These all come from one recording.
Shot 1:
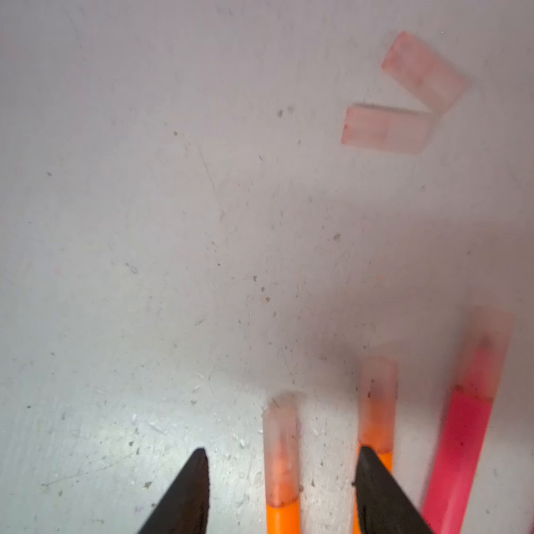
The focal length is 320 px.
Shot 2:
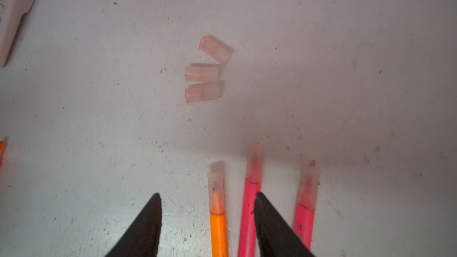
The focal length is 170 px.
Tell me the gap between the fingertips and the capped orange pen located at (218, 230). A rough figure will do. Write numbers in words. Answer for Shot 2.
Nine centimetres.

